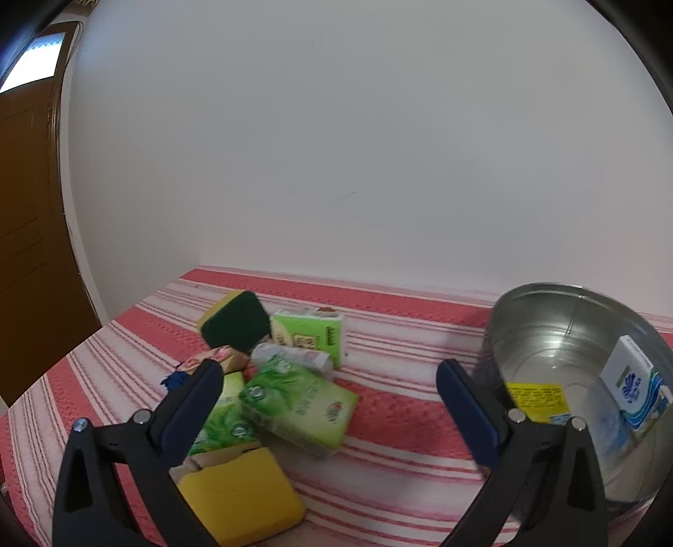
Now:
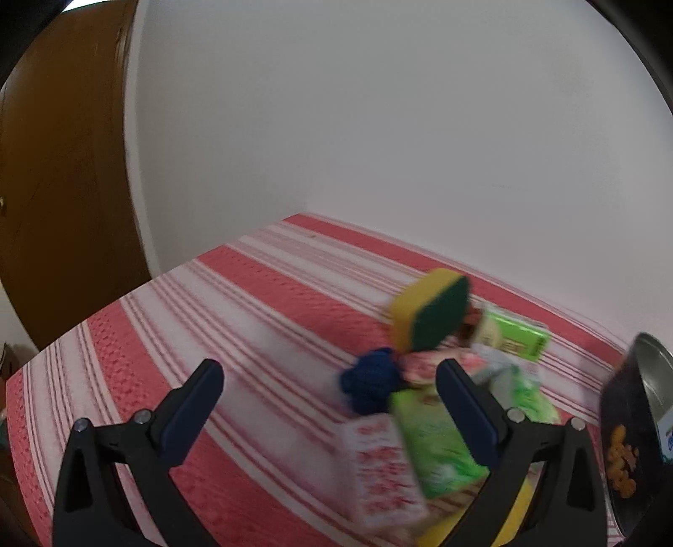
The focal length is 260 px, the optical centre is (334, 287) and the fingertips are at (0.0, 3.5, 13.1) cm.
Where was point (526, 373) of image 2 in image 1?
[298, 361]
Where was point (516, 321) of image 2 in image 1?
[300, 317]
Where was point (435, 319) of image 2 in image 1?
[223, 330]
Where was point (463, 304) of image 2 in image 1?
[261, 313]
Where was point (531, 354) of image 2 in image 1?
[327, 344]
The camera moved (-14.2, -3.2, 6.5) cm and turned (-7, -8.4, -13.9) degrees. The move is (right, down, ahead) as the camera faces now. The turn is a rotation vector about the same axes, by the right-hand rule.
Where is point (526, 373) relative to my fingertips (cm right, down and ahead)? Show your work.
Same point in image 1: (298, 361)
Lens distortion: too large to triangulate
Depth ≈ 14.4 cm
Right of the camera ≈ 14.1 cm
Down from the camera ≈ 6.3 cm
Offset = (right, down, depth) - fingertips = (14.1, 6.3, 14.4) - (0.0, 3.5, 13.1) = (14.1, 2.8, 1.3) cm
Between the fingers? no
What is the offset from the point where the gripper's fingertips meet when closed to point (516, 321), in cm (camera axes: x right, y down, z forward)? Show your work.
Same point in image 1: (300, 317)
Lens distortion: too large to triangulate
Depth ≈ 16.5 cm
Right of the camera ≈ 14.1 cm
Down from the camera ≈ 2.6 cm
Offset = (right, down, depth) - fingertips = (14.1, 2.6, 16.5) - (0.0, 3.5, 13.1) = (14.1, -0.9, 3.4) cm
Between the fingers? no
